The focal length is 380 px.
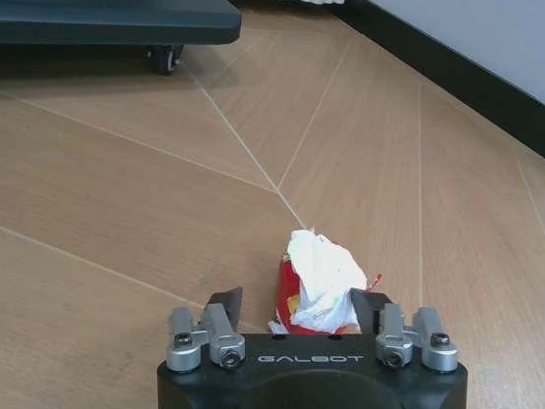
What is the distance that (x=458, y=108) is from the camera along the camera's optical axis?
620 millimetres

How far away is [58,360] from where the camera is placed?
0.702ft

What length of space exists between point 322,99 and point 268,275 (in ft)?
1.057

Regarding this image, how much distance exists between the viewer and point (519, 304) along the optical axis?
31.9 cm

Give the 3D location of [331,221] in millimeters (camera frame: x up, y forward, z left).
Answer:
(-15, 348, -54)

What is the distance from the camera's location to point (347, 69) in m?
0.639

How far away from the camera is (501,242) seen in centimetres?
37.9

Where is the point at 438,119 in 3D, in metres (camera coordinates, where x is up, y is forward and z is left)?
(0.127, 0.569, -0.248)

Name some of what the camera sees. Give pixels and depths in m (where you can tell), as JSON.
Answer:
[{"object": "crumpled red-and-white scrap", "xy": [318, 283]}, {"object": "wood floor", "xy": [118, 191], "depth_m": 0.320}]

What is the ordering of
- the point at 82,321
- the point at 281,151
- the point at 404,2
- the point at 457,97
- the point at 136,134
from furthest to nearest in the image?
the point at 404,2 > the point at 457,97 > the point at 281,151 > the point at 136,134 > the point at 82,321

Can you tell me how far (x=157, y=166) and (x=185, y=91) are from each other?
0.492 feet

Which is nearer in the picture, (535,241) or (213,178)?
(213,178)

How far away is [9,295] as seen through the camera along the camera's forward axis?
23.5cm

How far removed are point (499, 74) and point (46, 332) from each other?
0.672 m

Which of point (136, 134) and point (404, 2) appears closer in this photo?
point (136, 134)

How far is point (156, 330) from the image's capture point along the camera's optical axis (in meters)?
0.240

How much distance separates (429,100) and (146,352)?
1.874 ft

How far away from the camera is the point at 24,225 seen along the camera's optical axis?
10.83 inches
